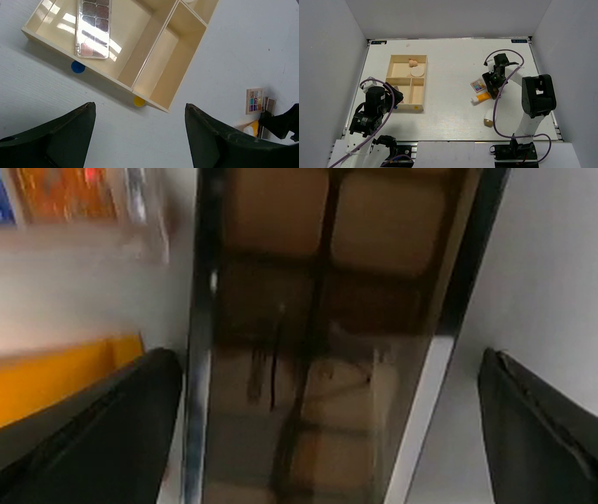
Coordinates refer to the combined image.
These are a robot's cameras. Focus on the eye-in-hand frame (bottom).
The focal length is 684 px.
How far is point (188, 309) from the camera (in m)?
0.14
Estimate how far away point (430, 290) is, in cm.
13.3
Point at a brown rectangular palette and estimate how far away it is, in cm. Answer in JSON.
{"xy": [329, 316], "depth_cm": 13.6}
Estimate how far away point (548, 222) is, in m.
0.13
